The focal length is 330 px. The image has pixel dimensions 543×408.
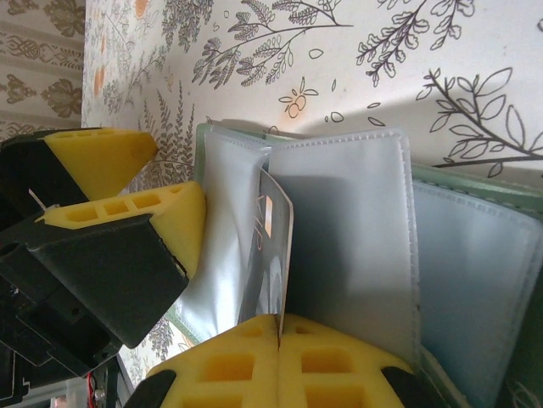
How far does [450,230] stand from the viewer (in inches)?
2.64

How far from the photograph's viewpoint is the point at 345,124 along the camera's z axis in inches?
3.68

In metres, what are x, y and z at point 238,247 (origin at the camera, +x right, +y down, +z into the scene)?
(-0.014, 0.018, 0.134)

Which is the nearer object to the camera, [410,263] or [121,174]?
[410,263]

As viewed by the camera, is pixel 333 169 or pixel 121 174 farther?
pixel 121 174

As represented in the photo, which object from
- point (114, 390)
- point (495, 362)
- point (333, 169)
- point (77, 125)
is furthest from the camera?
point (77, 125)

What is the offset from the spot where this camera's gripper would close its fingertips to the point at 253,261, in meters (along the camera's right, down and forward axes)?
(-0.009, -0.015, 0.026)

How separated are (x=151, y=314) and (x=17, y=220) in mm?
86

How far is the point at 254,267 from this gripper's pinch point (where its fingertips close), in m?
0.029

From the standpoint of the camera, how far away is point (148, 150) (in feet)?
0.738

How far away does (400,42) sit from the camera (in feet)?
0.261

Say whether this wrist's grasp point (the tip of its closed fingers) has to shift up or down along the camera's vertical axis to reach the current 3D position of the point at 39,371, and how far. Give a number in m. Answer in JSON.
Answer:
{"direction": "down", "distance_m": 0.140}

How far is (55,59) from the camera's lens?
1.897 feet

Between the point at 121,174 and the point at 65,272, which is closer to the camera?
the point at 65,272

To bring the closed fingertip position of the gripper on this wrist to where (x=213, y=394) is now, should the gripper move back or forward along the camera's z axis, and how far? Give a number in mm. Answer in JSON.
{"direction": "back", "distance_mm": 35}

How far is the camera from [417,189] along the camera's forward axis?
7.3 centimetres

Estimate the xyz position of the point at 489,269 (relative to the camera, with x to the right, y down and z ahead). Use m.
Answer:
(0.040, 0.012, 0.061)

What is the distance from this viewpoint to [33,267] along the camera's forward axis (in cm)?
10.7

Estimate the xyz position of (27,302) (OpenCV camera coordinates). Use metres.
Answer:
(-0.088, 0.035, 0.117)

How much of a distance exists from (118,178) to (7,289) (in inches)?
4.38

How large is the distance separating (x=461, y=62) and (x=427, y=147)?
1.8 cm

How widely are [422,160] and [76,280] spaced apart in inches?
4.42

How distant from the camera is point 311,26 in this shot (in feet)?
0.344

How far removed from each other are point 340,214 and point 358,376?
1.45 inches

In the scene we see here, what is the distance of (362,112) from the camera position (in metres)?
0.089

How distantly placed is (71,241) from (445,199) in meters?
0.108

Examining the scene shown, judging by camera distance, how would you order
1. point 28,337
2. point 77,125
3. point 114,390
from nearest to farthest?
point 28,337 < point 114,390 < point 77,125
